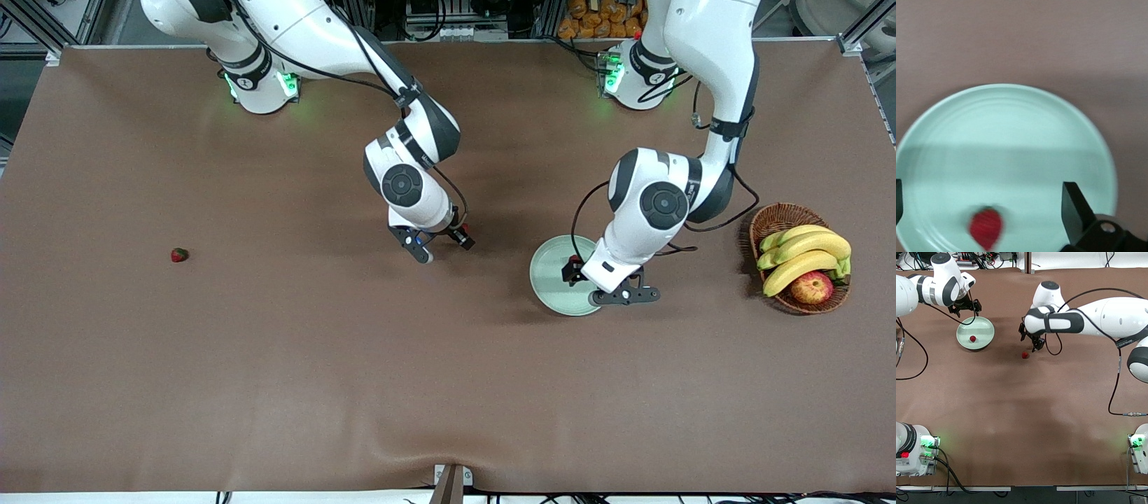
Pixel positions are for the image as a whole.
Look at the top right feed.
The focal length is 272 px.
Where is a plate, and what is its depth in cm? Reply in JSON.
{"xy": [1004, 132], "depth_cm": 24.9}
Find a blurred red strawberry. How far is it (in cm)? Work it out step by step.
Location: (985, 229)
Endpoints: (977, 242), (996, 211)
Size in pixels = sqrt((996 - 977)^2 + (242 - 211)^2) = 36 px
True size: about 3.1 cm
Distance from the camera = focal length * true size / size in pixels = 272 * 3.1 / 36 = 23.4 cm
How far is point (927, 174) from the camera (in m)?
0.25
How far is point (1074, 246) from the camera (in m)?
0.09
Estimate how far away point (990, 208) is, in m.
0.26
